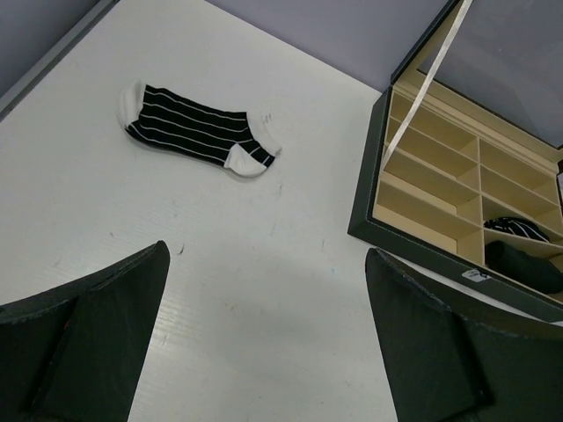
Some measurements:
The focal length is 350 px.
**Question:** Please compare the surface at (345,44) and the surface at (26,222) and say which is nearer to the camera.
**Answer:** The surface at (26,222)

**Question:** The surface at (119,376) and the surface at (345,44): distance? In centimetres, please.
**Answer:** Approximately 55.3 centimeters

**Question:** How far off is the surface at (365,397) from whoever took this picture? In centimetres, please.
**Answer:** Approximately 35.9 centimeters

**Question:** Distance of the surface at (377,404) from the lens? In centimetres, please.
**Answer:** Approximately 36.1 centimeters

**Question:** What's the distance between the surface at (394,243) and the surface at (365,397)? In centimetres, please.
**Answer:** Approximately 17.9 centimeters

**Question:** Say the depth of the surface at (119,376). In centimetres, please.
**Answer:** Approximately 10.5 centimeters

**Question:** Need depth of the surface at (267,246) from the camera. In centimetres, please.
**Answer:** Approximately 39.3 centimeters

